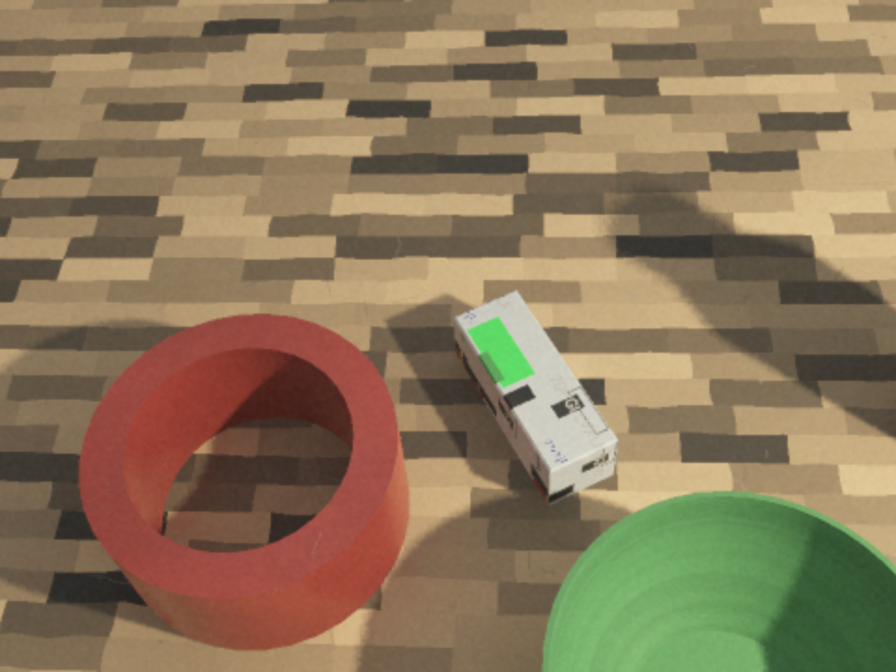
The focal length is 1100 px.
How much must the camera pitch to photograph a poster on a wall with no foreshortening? 56 deg.
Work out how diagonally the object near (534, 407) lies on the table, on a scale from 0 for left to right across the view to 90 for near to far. 64 deg.
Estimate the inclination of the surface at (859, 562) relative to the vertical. 12 deg.
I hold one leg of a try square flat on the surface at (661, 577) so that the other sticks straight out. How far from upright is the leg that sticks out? 55 deg.
